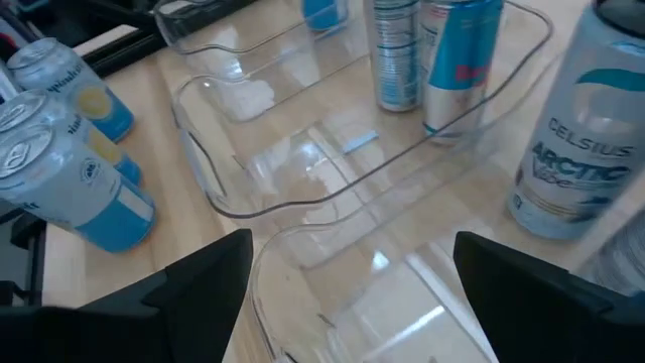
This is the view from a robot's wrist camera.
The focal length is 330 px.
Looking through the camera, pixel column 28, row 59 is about 13.8 inches away.
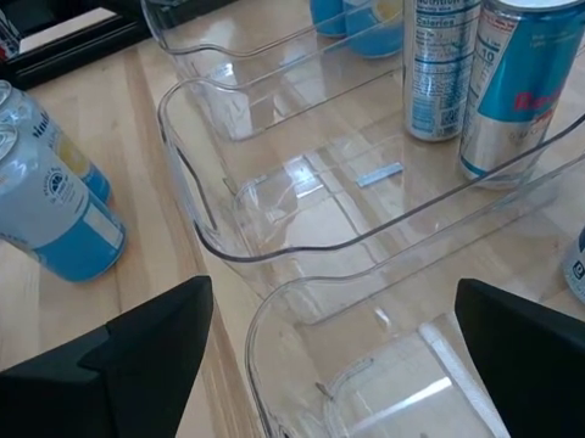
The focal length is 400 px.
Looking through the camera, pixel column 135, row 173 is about 15.7 inches away.
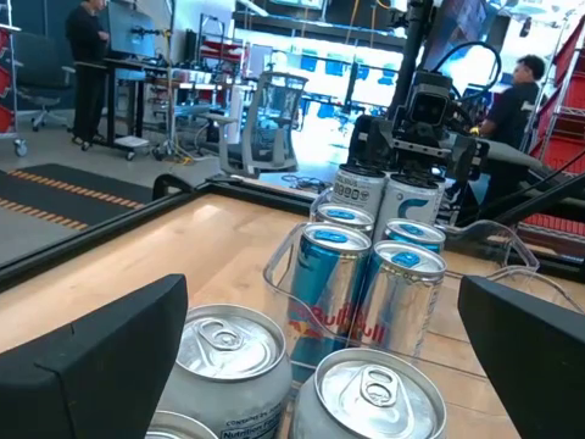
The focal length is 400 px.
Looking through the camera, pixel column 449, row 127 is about 19.9 inches away.
